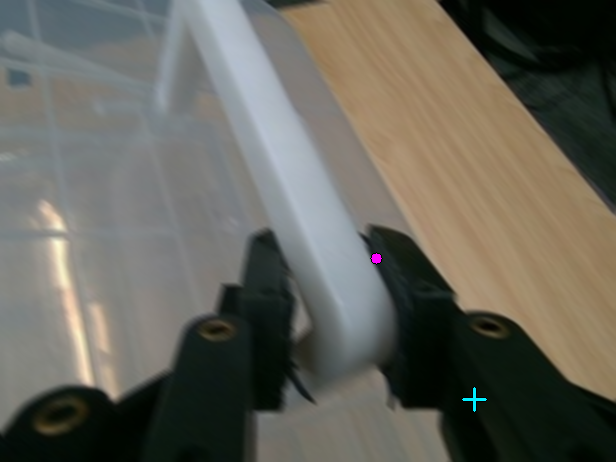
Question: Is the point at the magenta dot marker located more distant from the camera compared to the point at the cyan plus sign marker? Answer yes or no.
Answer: yes

